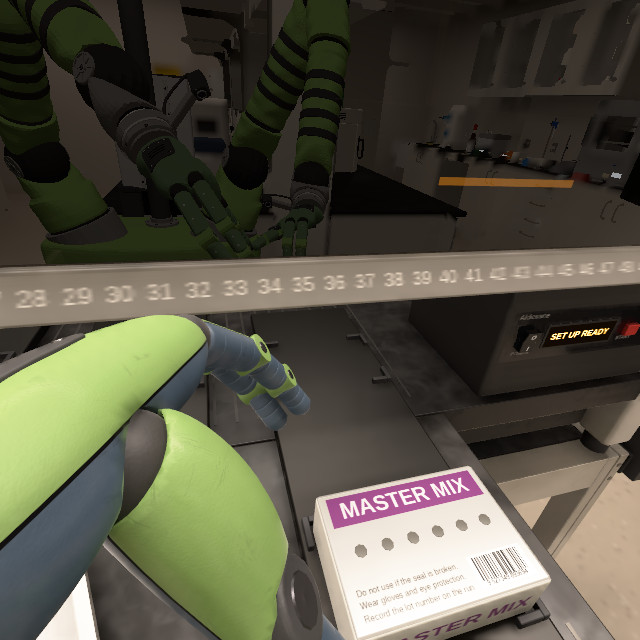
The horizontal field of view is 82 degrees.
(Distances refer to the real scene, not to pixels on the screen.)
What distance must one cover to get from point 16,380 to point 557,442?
29.42 inches

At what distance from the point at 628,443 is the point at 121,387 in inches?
31.90

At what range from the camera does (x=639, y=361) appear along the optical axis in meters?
0.502

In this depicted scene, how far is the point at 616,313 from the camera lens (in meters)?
0.437

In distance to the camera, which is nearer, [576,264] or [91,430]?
[91,430]

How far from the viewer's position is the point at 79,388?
0.066 m

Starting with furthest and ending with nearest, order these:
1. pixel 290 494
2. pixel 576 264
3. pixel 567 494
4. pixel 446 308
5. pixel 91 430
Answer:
pixel 567 494
pixel 446 308
pixel 576 264
pixel 290 494
pixel 91 430

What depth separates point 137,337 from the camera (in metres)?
0.091

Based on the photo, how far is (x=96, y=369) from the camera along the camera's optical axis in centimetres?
7.3

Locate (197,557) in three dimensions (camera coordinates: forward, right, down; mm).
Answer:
(72, -24, 46)

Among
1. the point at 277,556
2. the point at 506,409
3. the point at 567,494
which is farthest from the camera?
the point at 567,494

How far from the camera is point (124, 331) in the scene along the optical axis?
0.304 ft

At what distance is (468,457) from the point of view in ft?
1.214

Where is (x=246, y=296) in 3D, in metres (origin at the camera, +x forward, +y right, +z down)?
(0.269, -0.053, -0.017)

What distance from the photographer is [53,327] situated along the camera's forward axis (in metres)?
0.520

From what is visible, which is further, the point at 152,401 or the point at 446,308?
the point at 446,308

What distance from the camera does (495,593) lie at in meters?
0.213

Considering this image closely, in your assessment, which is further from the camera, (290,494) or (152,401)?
(290,494)

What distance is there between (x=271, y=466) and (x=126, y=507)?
0.295 meters

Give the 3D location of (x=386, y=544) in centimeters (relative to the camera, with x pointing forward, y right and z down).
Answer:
(23.3, 4.2, 14.1)

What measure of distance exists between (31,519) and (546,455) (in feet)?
2.323

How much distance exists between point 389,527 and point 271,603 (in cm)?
18.5

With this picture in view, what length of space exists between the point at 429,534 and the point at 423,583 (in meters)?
0.031
